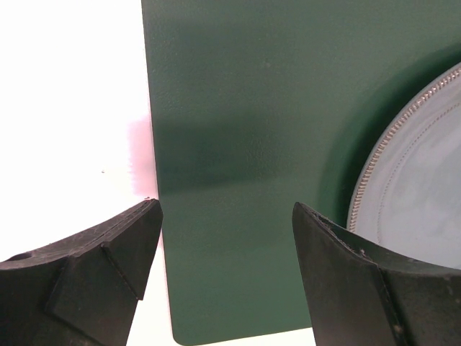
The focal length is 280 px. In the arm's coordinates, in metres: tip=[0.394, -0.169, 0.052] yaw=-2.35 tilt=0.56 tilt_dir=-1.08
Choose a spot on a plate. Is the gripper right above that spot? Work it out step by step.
Plate: pixel (425, 194)
Where the gripper would land: (216, 180)
Offset right in the image: about 0.158 m
Offset up in the image: about -0.019 m
Image right, in the arm's axes = (cos(yaw), sin(yaw)) = (cos(-2.35), sin(-2.35)) = (-0.703, -0.711)
Image up, in the arm's axes = (-sin(yaw), cos(yaw)) = (0.711, -0.703)
Move = offset right * image right + offset up * image up = 0.158 * (-0.703, -0.711) + (-0.019) * (0.711, -0.703) = (-0.125, -0.099) m
Goal = tip + move = (0.394, -0.169) + (-0.125, -0.099) = (0.269, -0.268) m
Distance to move = sqrt((-0.125)^2 + (-0.099)^2) = 0.159 m
Lined up (within 0.02 m)? 0.159 >= 0.02, so no
